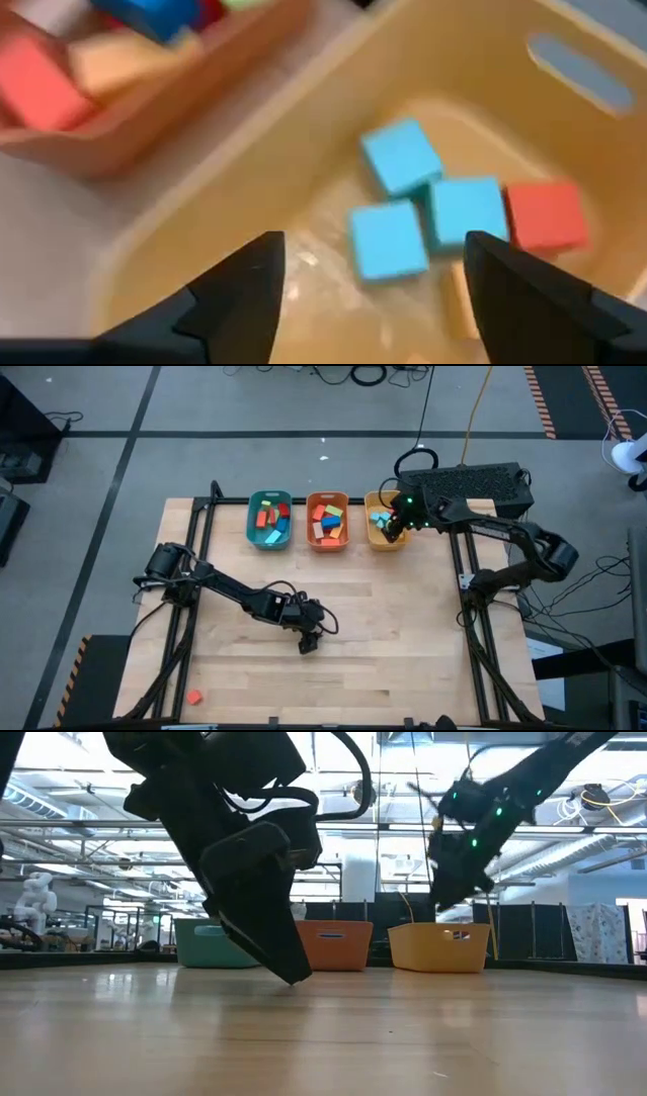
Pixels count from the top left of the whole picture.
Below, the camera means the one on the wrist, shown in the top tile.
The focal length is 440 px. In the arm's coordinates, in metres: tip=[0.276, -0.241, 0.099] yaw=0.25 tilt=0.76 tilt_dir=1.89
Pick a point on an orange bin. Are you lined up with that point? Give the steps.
Orange bin: pixel (98, 46)
Where the gripper would land if lowered straight down: (369, 299)
Error right in the image ≈ -0.135 m
Error up in the image ≈ 0.119 m
Image right, in the arm's axes = (cos(yaw), sin(yaw)) = (cos(0.25), sin(0.25)) = (0.969, 0.247)
Image up, in the arm's axes = (-sin(yaw), cos(yaw)) = (-0.247, 0.969)
Move = error right · image right + error up · image up = -0.135 · (0.969, 0.247) + 0.119 · (-0.247, 0.969) = (-0.160, 0.082) m
New position = tip + move = (0.276, -0.241) + (-0.160, 0.082) = (0.116, -0.159) m
Distance to move = √((-0.160)² + 0.082²) = 0.180 m
Lined up (within 0.02 m)? 0.180 ≥ 0.02, so no
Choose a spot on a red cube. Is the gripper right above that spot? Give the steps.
Red cube: pixel (545, 215)
Where the gripper would land if lowered straight down: (369, 299)
Error right in the image ≈ 0.074 m
Error up in the image ≈ 0.032 m
Image right, in the arm's axes = (cos(yaw), sin(yaw)) = (cos(0.25), sin(0.25)) = (0.969, 0.247)
Image up, in the arm's axes = (-sin(yaw), cos(yaw)) = (-0.247, 0.969)
Move = error right · image right + error up · image up = 0.074 · (0.969, 0.247) + 0.032 · (-0.247, 0.969) = (0.064, 0.049) m
New position = tip + move = (0.276, -0.241) + (0.064, 0.049) = (0.340, -0.192) m
Distance to move = √(0.064² + 0.049²) = 0.081 m
Lined up (within 0.02 m)? 0.081 ≥ 0.02, so no
